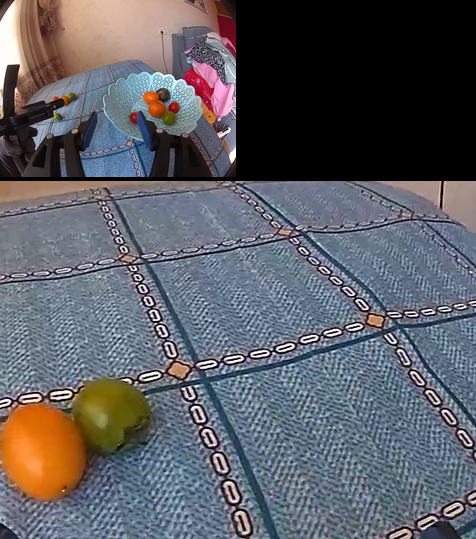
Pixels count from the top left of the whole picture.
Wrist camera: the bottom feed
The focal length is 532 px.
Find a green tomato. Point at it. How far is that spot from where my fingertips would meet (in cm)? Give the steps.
Where the fingertips would meet: pixel (212, 524), depth ~ 13.1 cm
Green tomato: pixel (113, 415), depth ~ 22.3 cm
Ahead = object depth - fingertip depth = 22.3 - 13.1 = 9.2 cm
Right of the fingertips ~ -4.2 cm
Down from the fingertips ~ -2.2 cm
Total distance = sqrt(ahead**2 + right**2 + down**2) = sqrt(9.2**2 + (-4.2)**2 + (-2.2)**2) = 10.3 cm
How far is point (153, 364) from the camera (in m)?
0.282
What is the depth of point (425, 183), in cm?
129.4
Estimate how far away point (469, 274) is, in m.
0.374
